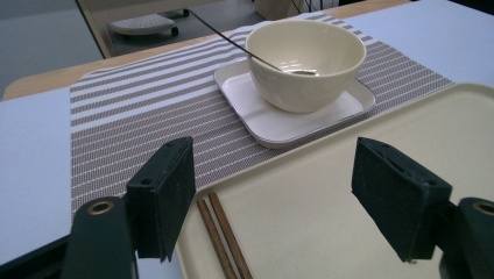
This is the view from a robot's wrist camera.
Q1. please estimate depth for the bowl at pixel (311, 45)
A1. 29.8 cm

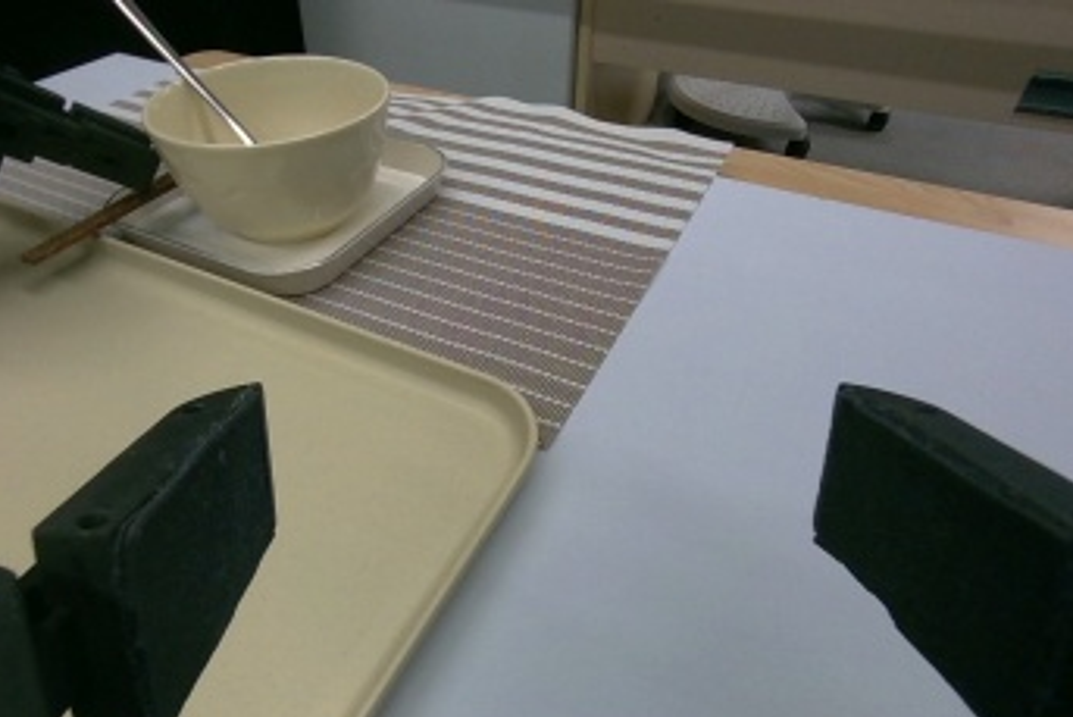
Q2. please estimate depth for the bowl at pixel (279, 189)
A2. 31.5 cm

